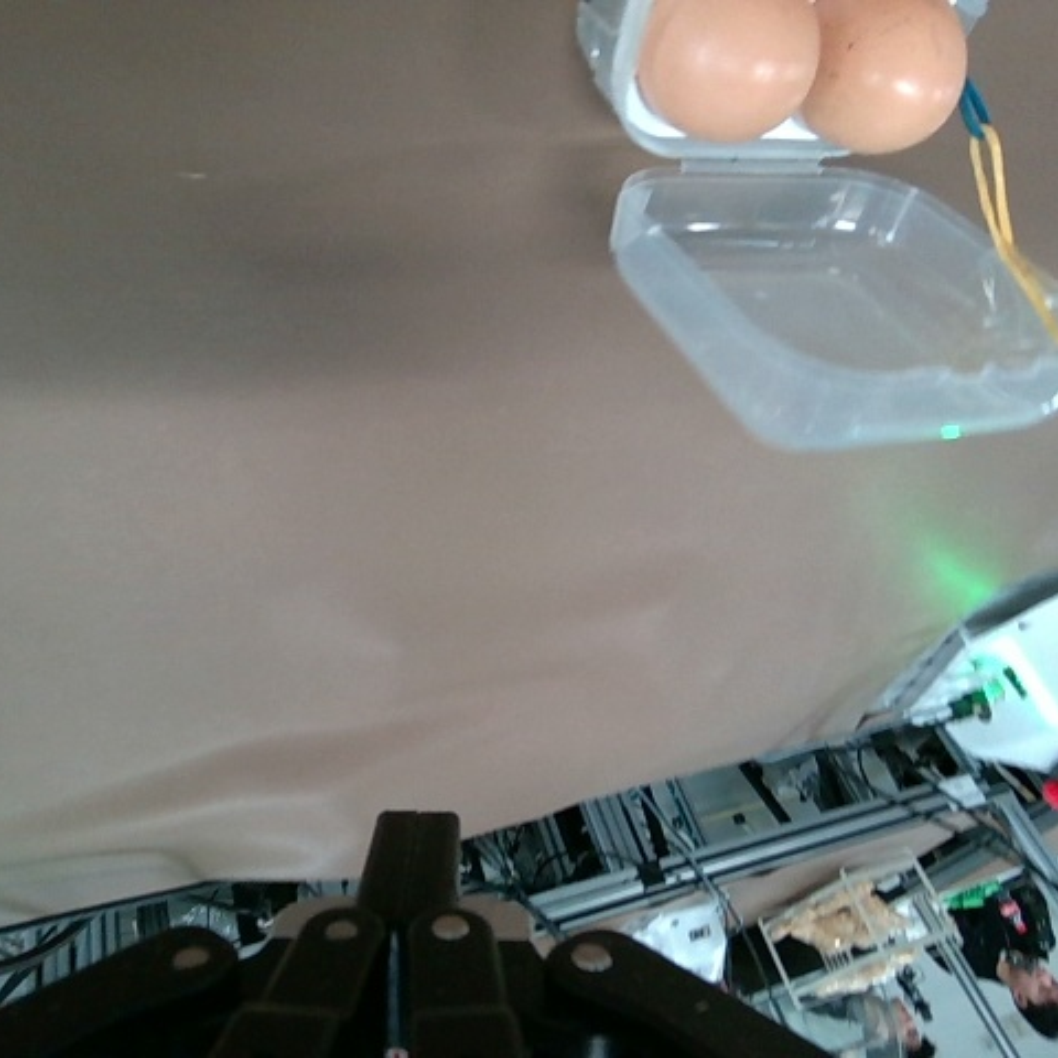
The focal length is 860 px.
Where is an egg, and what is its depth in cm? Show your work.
Pixel: (724, 65)
Endpoints: (638, 70), (814, 70)
Size in pixels = 814 - 638 = 176 px
Actual size ≈ 4.2 cm
Distance from the camera = focal length · actual size / size in pixels = 860 · 4.2 / 176 = 20.5 cm
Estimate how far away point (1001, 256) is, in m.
0.226
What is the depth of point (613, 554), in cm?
45.3
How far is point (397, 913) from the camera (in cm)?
12.5
